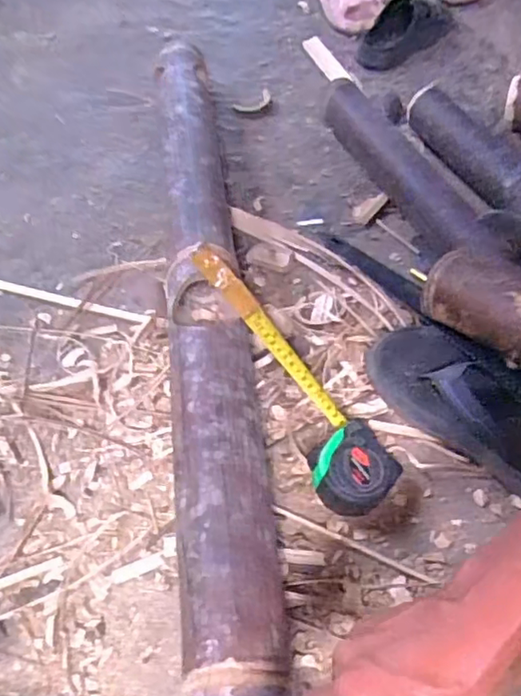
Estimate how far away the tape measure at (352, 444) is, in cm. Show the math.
Edges: (189, 252), (391, 492)
Real size: about 32.1 cm
Apparent size = sqrt((391 - 189)^2 + (492 - 252)^2) = 314 px
Focal length: about 600 px
Depth = focal length * real size / apparent size = 600 * 32.1 / 314 = 61.3 cm
